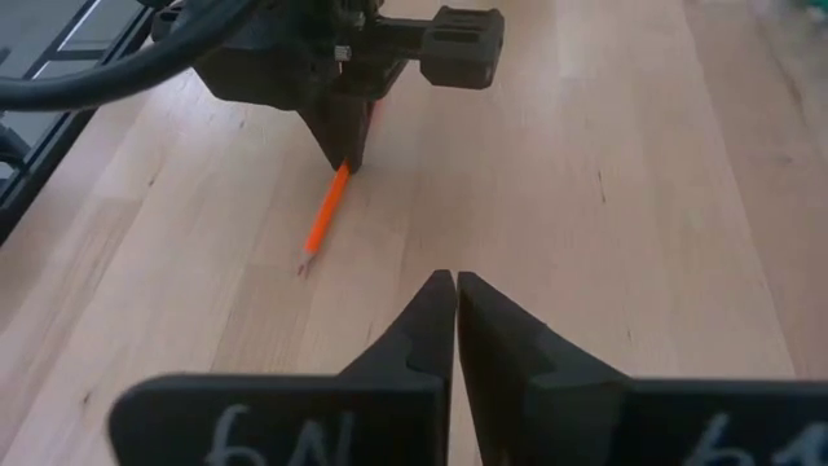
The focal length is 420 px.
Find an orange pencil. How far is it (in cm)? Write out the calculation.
Pixel: (343, 174)
Edge pixels: (299, 275), (346, 167)
Size in the image = √((346 - 299)² + (275 - 167)²) = 118 px
Real size ≈ 7.6 cm
Depth = focal length · real size / size in the image = 420 · 7.6 / 118 = 27.1 cm
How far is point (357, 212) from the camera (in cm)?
26.3
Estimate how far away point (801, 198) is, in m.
0.229
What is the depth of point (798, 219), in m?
0.223
